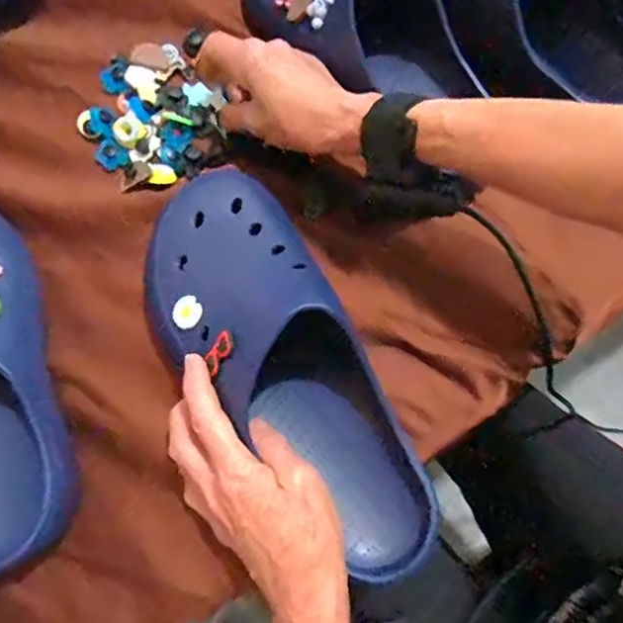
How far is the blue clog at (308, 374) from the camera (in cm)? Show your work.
Opposite edges: (175, 193), (403, 576)
Physical span ≈ 28.3 cm
Apparent span = √((403 − 175)² + (576 − 193)²) = 446 px
Focal length ≈ 580 px
Depth = focal length × physical span ÷ apparent span = 580 × 28.3 ÷ 446 = 36.8 cm
